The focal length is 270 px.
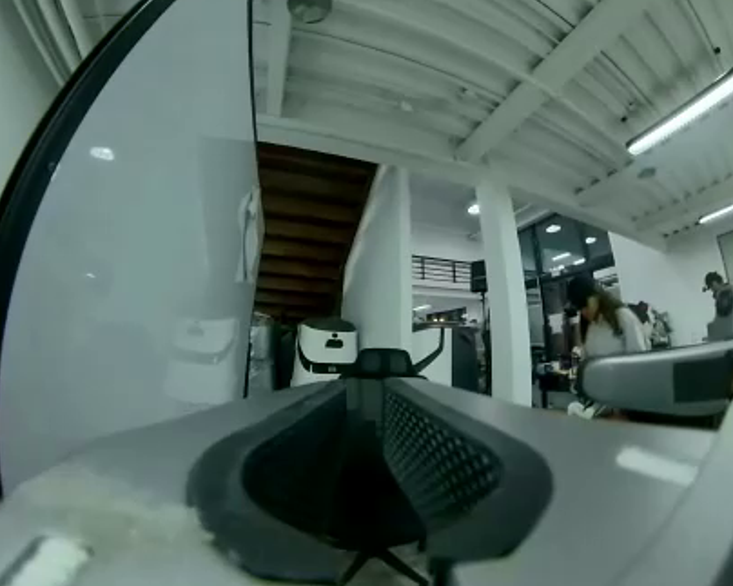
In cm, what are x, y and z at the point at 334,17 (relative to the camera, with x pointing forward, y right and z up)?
(106.0, -16.4, 154.2)

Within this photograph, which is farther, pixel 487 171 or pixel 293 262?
pixel 293 262

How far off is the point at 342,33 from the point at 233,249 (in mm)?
1500

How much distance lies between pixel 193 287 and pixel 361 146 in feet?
6.149

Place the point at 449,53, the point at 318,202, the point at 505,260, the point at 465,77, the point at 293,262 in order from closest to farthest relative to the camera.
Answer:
1. the point at 449,53
2. the point at 465,77
3. the point at 505,260
4. the point at 318,202
5. the point at 293,262

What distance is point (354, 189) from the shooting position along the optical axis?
2547 millimetres

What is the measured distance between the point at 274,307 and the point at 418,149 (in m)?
2.341

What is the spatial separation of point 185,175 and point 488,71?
2063 millimetres

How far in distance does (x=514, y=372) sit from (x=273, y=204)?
2555 millimetres

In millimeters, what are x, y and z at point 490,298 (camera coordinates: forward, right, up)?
(2263, 1055, -69)

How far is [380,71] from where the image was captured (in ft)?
4.754

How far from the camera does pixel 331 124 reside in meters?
1.784

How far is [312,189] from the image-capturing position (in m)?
2.404

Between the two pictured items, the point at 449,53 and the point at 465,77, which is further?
the point at 465,77

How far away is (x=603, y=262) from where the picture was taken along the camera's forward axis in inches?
189.19

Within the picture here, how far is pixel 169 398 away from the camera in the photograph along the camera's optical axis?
0.358 meters

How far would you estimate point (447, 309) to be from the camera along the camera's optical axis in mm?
6020

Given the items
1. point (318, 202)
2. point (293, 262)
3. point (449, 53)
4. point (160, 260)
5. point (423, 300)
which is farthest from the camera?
point (423, 300)

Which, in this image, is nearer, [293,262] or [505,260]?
[505,260]

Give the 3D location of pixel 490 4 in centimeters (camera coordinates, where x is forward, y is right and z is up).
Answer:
(92.7, 73.1, 153.7)

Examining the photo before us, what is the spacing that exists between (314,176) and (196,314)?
2.253 m

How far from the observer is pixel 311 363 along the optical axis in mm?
2363

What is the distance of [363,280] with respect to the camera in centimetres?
276.6
